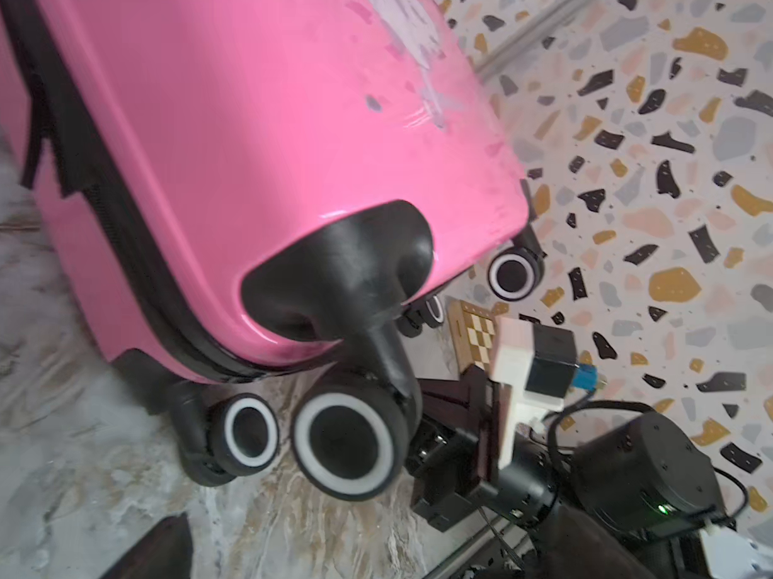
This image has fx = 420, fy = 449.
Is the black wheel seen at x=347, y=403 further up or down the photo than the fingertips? Up
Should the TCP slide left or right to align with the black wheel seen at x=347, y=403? Left
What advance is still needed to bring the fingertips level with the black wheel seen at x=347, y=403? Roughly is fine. About 0.09m
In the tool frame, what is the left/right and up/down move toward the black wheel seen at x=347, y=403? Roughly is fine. Left: 0.01m, then down: 0.04m
